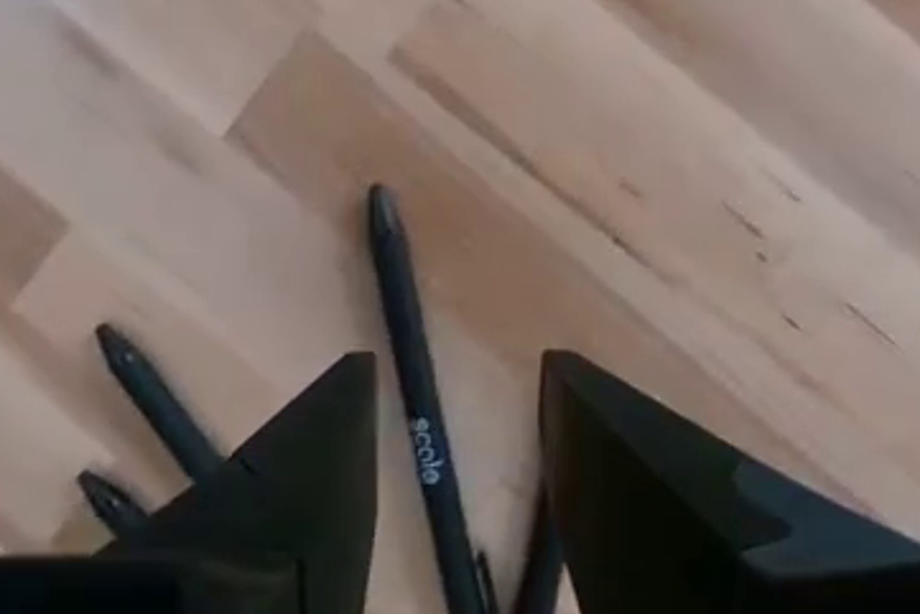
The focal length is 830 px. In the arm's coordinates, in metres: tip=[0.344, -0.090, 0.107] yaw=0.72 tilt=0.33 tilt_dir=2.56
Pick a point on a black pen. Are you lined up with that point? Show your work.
Black pen: pixel (388, 240)
Where the gripper would land: (462, 291)
Offset right in the image ~ -0.020 m
Offset up in the image ~ 0.015 m
Image right, in the arm's axes = (cos(yaw), sin(yaw)) = (cos(0.72), sin(0.72)) = (0.752, 0.659)
Image up, in the arm's axes = (-sin(yaw), cos(yaw)) = (-0.659, 0.752)
Move = offset right * image right + offset up * image up = -0.020 * (0.752, 0.659) + 0.015 * (-0.659, 0.752) = (-0.025, -0.002) m
Goal = tip + move = (0.344, -0.090) + (-0.025, -0.002) = (0.319, -0.092) m
Length of the move = sqrt((-0.025)**2 + (-0.002)**2) = 0.025 m
Lined up (within 0.02 m)? 0.025 >= 0.02, so no
